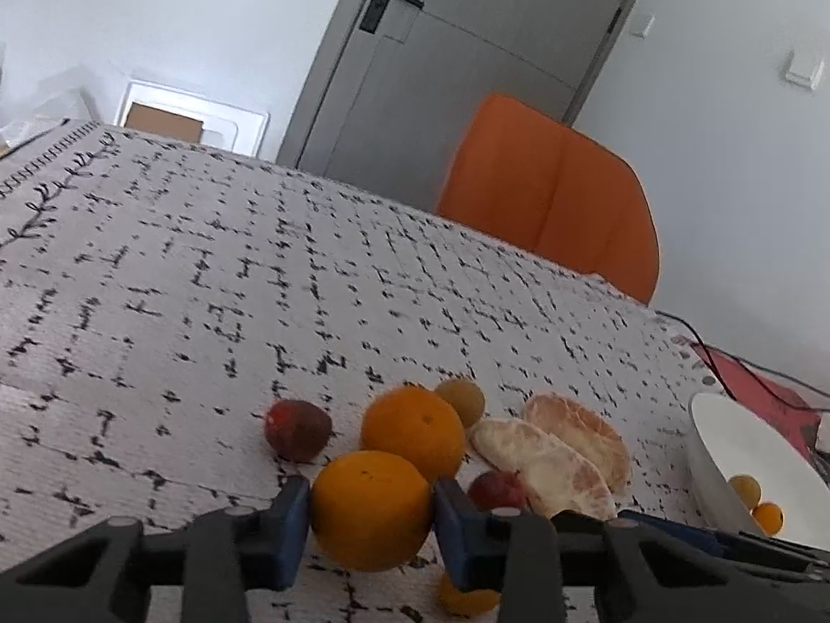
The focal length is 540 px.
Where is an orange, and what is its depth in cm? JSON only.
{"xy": [369, 499], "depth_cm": 13.4}
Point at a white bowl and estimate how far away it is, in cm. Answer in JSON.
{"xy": [730, 440], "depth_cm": 34.8}
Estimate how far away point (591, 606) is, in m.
0.19
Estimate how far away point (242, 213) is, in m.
0.35
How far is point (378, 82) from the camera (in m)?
1.51
